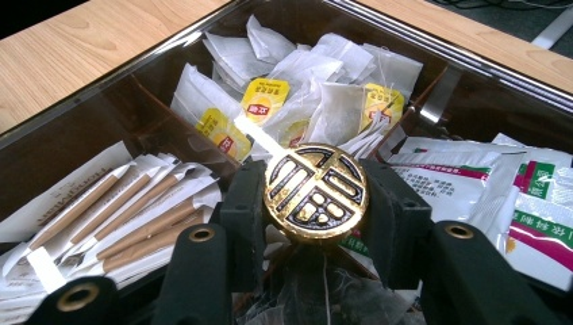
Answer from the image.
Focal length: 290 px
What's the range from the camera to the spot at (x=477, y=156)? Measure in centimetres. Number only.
14.0
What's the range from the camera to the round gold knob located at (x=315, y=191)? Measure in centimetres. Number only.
8.7
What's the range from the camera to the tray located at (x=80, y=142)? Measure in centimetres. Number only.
14.9
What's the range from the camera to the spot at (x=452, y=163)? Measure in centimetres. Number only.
14.5
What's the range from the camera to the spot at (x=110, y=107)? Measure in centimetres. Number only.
15.4
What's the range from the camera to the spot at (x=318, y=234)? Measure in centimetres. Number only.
8.0
